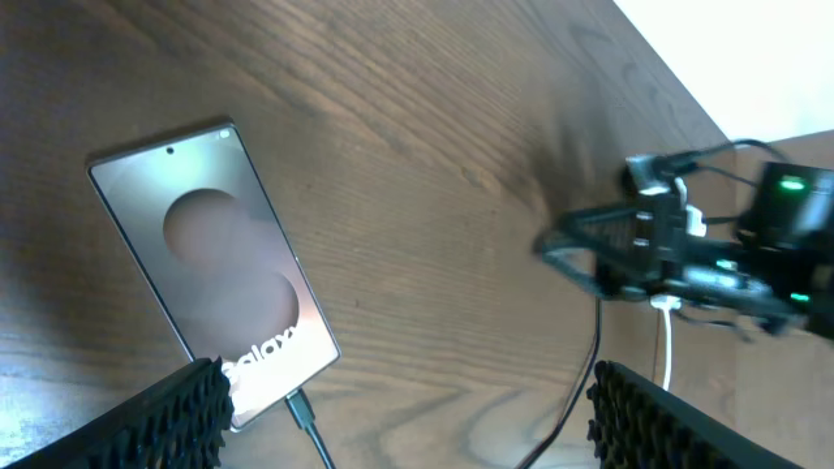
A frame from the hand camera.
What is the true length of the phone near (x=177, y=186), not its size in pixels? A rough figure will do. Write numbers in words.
Six inches.

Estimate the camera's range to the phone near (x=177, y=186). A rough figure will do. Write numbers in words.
Nine inches.

